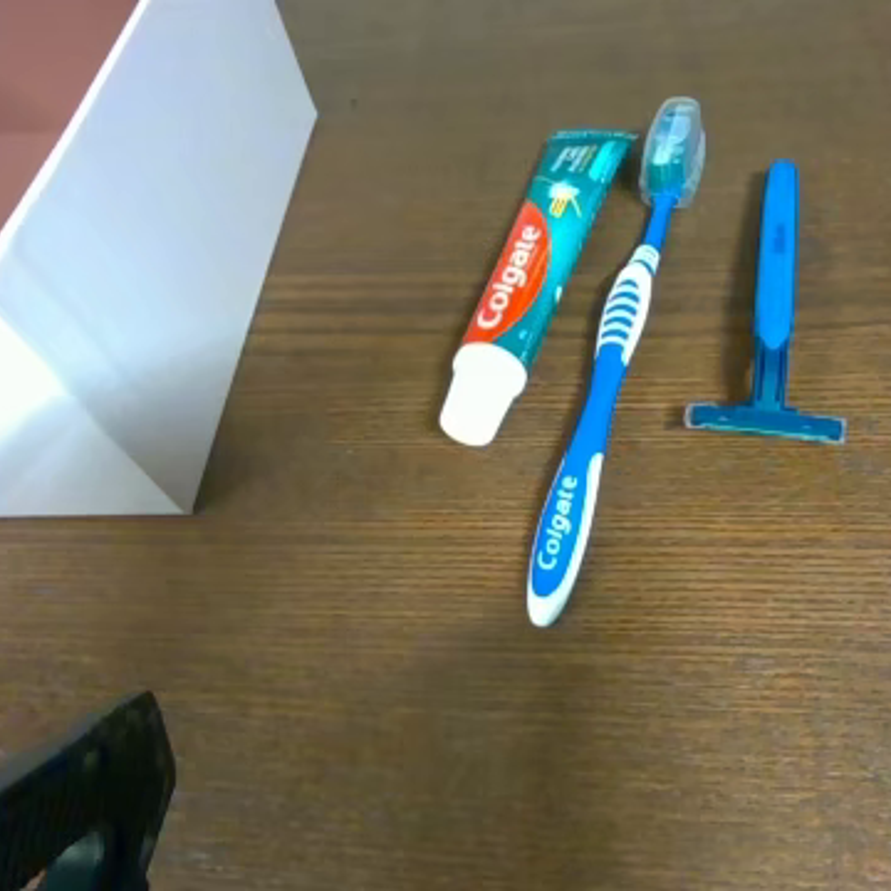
Input: Tell me whether the toothpaste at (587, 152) is above or below the gripper axis in the wrist view, and how far.
[A] down 1.8 inches [B] up 1.8 inches
Output: [B]
Input: What is the lateral distance, with direction, from the gripper tips to the toothpaste?
Output: Right 0.4 inches
Input: whats the distance gripper tips -> the toothbrush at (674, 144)
[A] 5.4 inches [B] 14.4 inches [C] 8.9 inches
Output: [C]
Input: How much approach distance remains between the fingertips and the toothpaste?
[A] 9.2 inches [B] 6.2 inches
Output: [A]
